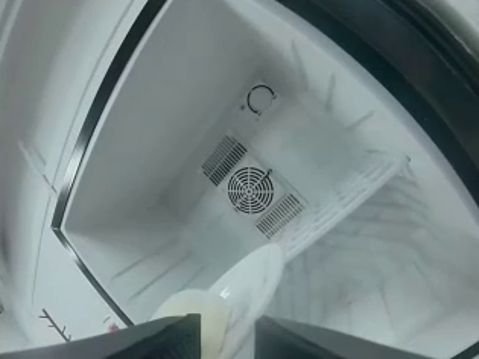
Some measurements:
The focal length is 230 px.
Q1. Let's figure out how wide the fan grille located at 251,186 is.
A: 8 cm B: 15 cm C: 29 cm D: 4 cm
A1. A: 8 cm

